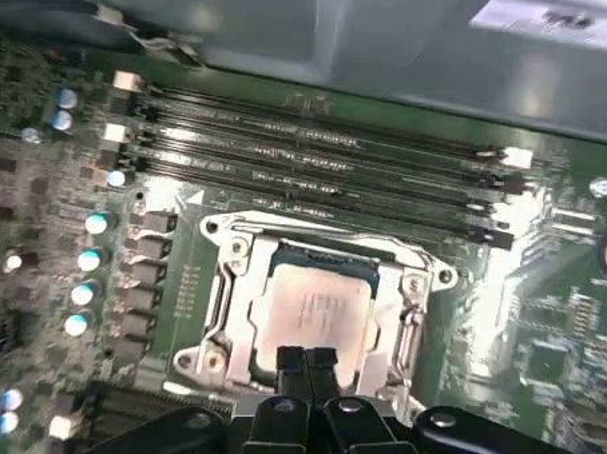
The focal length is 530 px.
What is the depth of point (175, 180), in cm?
21.6
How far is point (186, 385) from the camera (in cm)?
21.4
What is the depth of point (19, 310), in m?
0.220
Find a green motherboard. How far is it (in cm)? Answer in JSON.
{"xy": [542, 346], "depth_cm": 20.6}
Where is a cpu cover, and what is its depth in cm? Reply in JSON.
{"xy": [229, 301], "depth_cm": 21.0}
